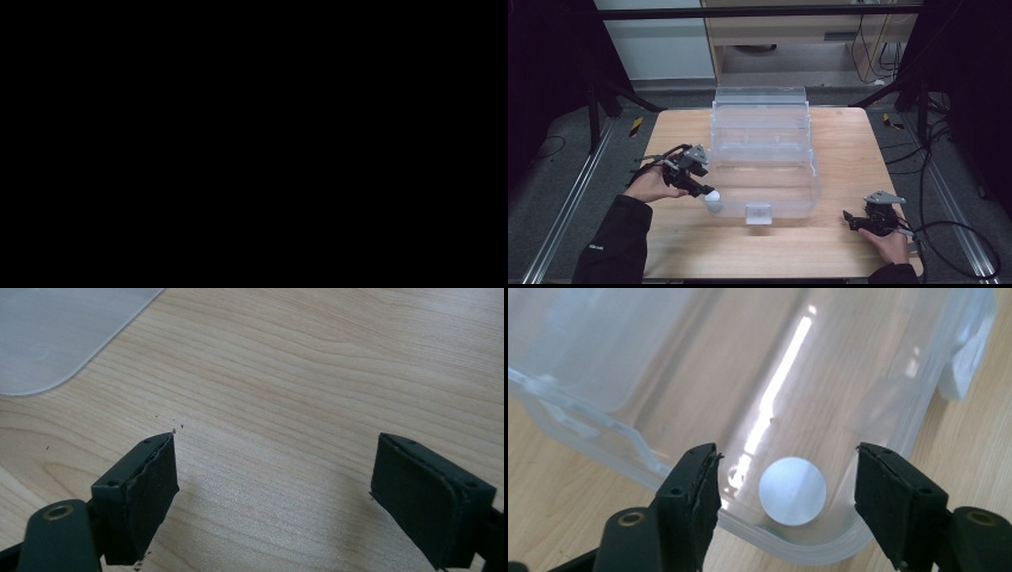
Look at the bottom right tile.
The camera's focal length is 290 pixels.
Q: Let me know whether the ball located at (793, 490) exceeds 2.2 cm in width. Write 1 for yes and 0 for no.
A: 1
